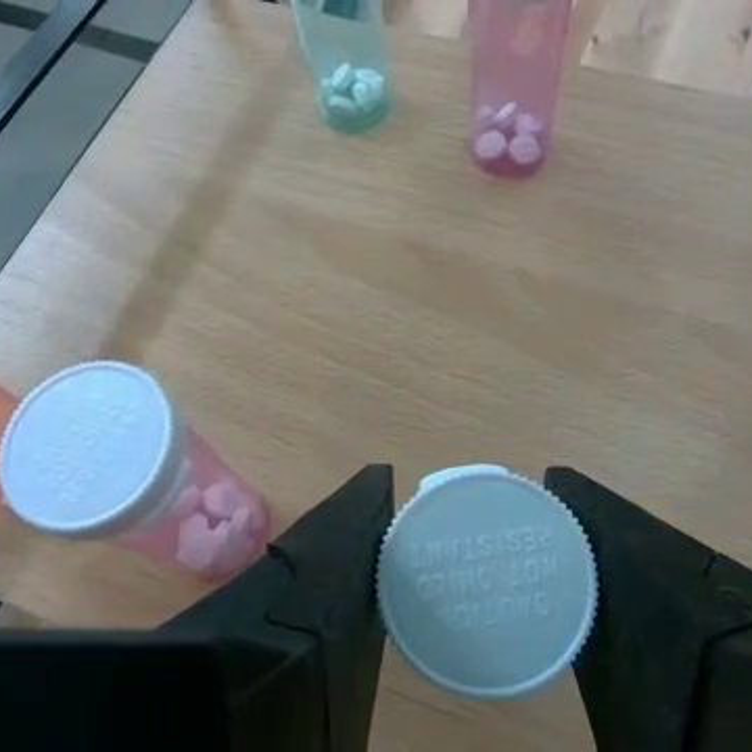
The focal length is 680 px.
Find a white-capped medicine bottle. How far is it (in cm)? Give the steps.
Position in the image: (487, 585)
Endpoints: (437, 684), (538, 483)
Apparent size = √((538 − 437)² + (684 − 483)²) = 225 px
True size ≈ 2.6 cm
Depth = focal length × true size / apparent size = 680 × 2.6 / 225 = 7.9 cm
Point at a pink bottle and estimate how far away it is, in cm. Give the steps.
Position in the image: (519, 95)
Endpoints: (471, 89), (558, 89)
Apparent size = 558 − 471 = 87 px
True size ≈ 2.2 cm
Depth = focal length × true size / apparent size = 680 × 2.2 / 87 = 17.2 cm
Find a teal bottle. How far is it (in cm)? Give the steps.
Position in the image: (354, 65)
Endpoints: (310, 68), (387, 60)
Apparent size = √((387 − 310)² + (68 − 60)²) = 77 px
True size ≈ 2.2 cm
Depth = focal length × true size / apparent size = 680 × 2.2 / 77 = 19.4 cm
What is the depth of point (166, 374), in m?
0.170
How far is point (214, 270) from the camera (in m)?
0.182
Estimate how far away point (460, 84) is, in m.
0.202
